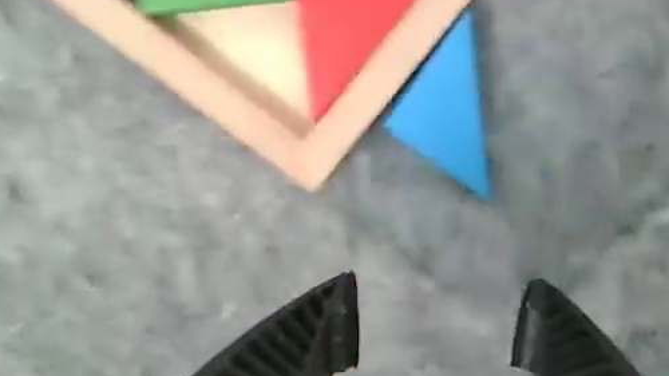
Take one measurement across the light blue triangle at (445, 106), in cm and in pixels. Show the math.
True span ≈ 2.3 cm
Opposite edges: (389, 112), (480, 103)
Span in pixels = √((480 - 389)² + (112 - 103)²) = 91 px
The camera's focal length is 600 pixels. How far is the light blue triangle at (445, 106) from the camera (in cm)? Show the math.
Depth = focal length × true span / span in pixels = 600 × 2.3 / 91 = 15.2 cm
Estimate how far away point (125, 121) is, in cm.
16.0
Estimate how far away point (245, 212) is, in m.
0.167
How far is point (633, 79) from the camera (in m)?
0.163
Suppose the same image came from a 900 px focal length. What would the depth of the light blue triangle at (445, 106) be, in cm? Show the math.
Depth = focal length × true span / span in pixels = 900 × 2.3 / 91 = 22.7 cm
